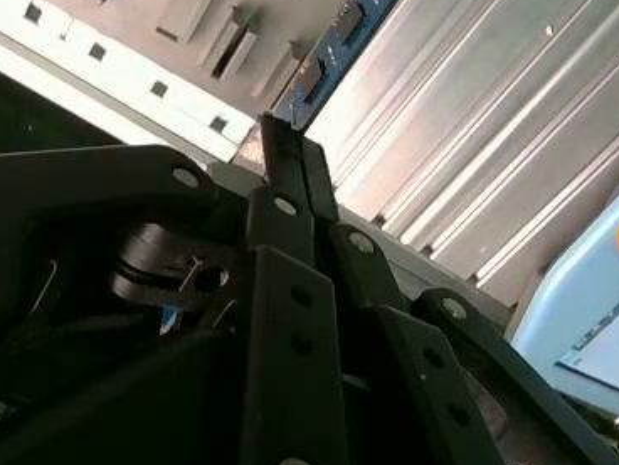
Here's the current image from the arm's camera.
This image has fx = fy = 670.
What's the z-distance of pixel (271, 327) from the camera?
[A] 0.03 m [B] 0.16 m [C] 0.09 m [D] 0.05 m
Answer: C
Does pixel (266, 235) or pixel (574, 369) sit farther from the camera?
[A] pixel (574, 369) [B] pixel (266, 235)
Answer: A
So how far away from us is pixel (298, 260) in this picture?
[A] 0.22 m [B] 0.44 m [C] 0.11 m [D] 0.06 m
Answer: C
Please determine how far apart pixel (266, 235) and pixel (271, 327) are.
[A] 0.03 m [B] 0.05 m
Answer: A
